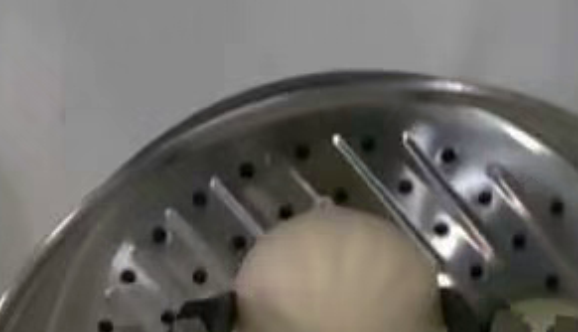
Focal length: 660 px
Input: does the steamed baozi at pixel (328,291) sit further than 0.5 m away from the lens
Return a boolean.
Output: false
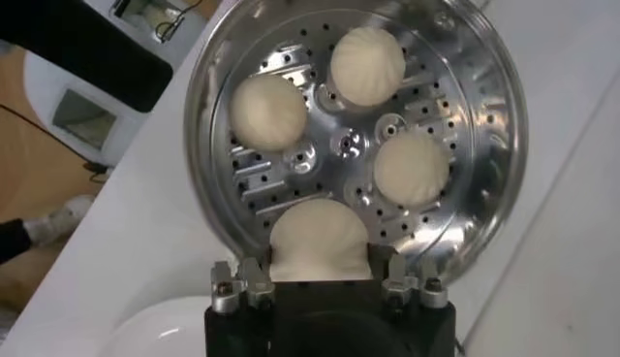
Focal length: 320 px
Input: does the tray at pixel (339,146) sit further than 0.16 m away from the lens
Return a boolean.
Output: true
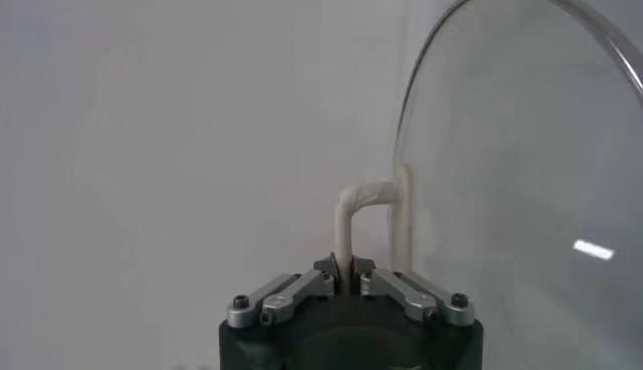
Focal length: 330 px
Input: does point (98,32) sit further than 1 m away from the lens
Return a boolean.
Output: false
